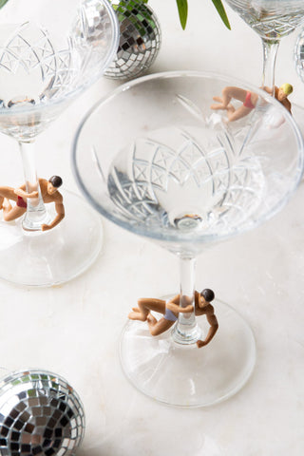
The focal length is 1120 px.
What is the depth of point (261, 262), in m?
0.629
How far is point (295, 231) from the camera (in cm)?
64.2
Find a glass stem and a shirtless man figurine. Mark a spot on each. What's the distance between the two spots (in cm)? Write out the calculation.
Glass stem: at (32, 186), depth ≈ 63.0 cm
Shirtless man figurine: at (174, 313), depth ≈ 58.0 cm
Difference across the image ≈ 10.3 cm
Depth difference = 63.0 - 58.0 = 5.0 cm
Total distance = √(difference across the image² + depth difference²) = √(10.3² + 5.0²) = 11.4 cm
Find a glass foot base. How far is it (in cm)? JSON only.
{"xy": [190, 361], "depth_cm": 59.2}
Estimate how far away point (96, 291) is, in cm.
61.9
